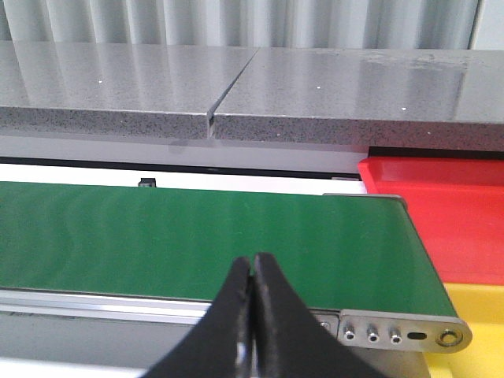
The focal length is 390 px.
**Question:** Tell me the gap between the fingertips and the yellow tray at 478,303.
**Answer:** 11 in

